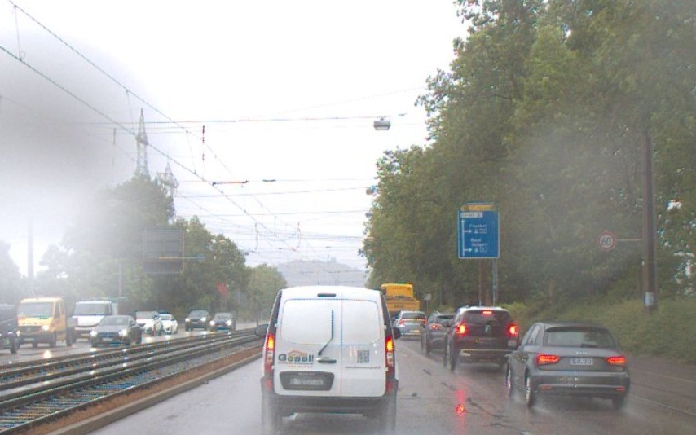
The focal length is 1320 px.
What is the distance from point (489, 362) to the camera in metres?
34.1

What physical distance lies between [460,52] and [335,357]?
45.4 metres

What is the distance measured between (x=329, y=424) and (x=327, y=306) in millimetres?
1359

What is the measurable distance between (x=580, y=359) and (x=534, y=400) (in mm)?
1226

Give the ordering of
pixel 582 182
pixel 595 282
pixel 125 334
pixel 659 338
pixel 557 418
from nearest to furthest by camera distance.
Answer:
pixel 557 418
pixel 659 338
pixel 582 182
pixel 595 282
pixel 125 334

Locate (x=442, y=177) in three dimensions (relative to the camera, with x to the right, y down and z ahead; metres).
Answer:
(4.23, -1.66, 59.16)

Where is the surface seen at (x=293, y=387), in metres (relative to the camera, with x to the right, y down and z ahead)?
(-0.65, 1.95, 15.78)

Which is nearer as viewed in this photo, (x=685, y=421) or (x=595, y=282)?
(x=685, y=421)

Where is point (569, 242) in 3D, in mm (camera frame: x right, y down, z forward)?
(9908, 1081, 59413)

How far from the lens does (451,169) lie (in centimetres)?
5952

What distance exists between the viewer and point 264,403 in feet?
51.1

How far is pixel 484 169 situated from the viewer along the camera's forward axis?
2326 inches

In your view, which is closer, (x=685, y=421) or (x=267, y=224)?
(x=267, y=224)

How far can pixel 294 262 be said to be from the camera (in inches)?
628

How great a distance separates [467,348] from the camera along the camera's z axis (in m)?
33.4

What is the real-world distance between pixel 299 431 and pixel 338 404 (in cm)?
60

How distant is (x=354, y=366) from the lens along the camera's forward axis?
15.9 meters

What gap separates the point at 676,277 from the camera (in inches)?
2252

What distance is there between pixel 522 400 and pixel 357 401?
7806 millimetres

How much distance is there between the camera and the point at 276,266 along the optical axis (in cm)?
1589

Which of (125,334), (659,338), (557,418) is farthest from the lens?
(125,334)

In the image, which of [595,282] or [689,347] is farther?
[595,282]

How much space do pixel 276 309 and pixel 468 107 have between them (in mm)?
44988
